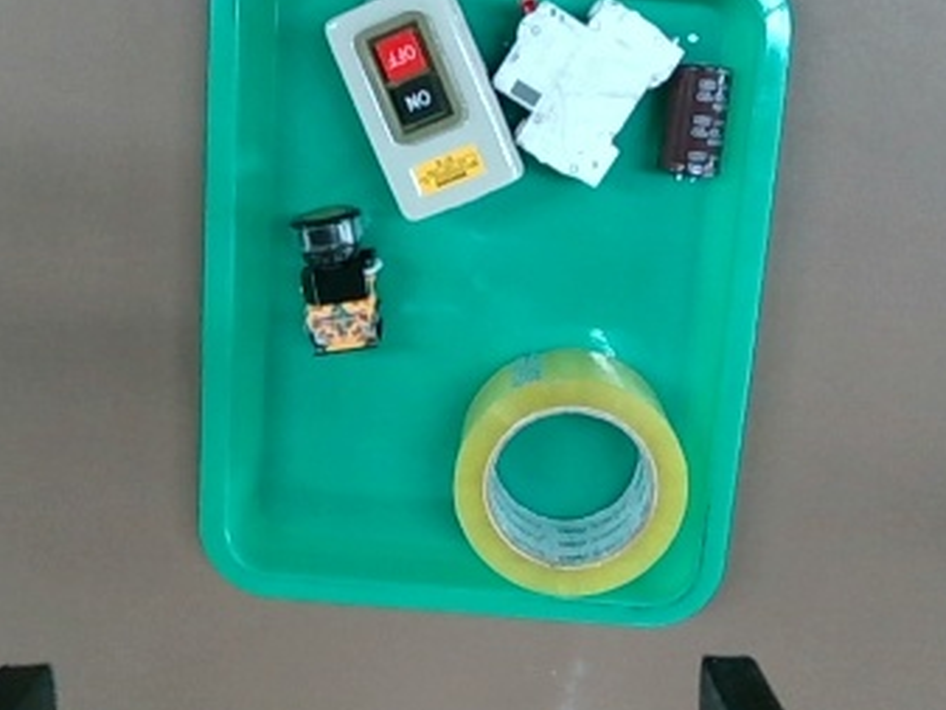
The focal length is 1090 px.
Looking at the tape and the green tray at 327,453, the one that is larger in real life is the green tray.
To place the green tray at 327,453 at the tape, the robot would have to move it horizontally to the right in the image.
